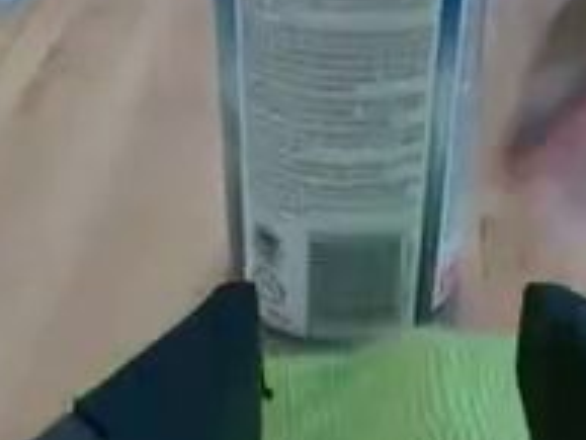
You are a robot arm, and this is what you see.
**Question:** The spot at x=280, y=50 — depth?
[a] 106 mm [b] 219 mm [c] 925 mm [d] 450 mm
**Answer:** [b]

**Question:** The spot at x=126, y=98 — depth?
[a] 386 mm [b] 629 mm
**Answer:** [a]

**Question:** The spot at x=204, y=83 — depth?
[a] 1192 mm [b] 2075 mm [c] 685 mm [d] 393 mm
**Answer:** [d]

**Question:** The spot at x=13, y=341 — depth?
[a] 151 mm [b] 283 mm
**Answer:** [b]

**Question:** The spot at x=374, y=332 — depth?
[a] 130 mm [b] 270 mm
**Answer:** [b]

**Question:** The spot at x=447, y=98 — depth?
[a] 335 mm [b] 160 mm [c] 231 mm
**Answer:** [c]

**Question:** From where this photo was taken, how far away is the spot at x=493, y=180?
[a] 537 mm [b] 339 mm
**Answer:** [b]

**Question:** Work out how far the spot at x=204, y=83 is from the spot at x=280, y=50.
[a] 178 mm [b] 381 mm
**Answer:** [a]

